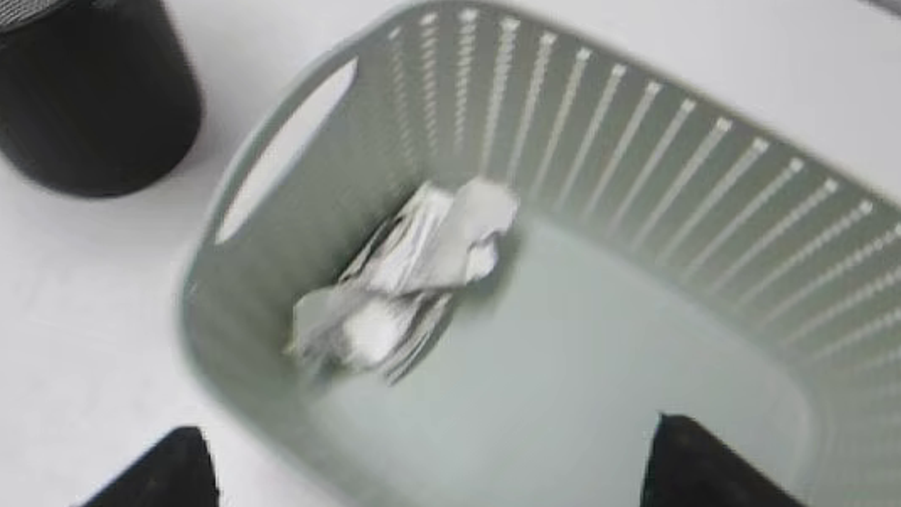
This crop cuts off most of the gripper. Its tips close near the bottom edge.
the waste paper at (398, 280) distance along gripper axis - 15.2 cm.
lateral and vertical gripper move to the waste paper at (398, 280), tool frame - Left 0.9 cm, down 2.9 cm.
